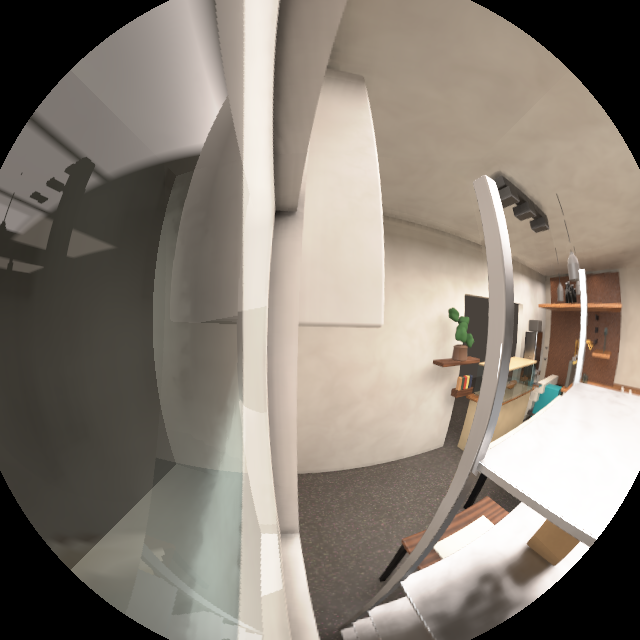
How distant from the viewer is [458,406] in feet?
12.798

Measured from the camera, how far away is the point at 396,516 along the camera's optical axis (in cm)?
138.9

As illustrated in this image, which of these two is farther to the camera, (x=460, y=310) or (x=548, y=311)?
(x=548, y=311)

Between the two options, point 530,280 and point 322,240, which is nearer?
point 322,240

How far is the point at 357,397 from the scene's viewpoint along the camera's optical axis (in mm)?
2247

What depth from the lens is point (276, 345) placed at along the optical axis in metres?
0.270

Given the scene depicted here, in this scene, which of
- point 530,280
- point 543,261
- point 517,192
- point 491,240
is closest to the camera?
point 491,240

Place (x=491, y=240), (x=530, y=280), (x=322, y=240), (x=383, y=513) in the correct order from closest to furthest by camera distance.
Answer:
(x=491, y=240), (x=322, y=240), (x=383, y=513), (x=530, y=280)

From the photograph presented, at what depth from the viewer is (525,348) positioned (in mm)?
2477

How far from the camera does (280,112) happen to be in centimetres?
9.7

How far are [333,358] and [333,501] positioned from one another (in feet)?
5.302

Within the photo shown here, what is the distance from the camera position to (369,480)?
6.647ft

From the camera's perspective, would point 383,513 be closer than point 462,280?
Yes

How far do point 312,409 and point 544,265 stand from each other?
5090 mm

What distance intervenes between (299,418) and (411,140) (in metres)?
2.694

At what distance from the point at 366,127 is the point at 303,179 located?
1.621 ft

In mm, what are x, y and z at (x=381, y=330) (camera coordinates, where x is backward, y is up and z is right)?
(-2265, -115, 673)

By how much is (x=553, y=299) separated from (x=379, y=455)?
195.41 inches

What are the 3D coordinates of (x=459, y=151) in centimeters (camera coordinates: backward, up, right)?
(-93.7, 119.3, 98.7)

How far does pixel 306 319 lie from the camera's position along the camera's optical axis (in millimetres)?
466

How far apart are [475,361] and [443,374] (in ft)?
1.581

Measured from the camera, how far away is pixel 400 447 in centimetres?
239.0

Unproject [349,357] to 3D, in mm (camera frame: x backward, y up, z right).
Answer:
(-2213, -396, 312)
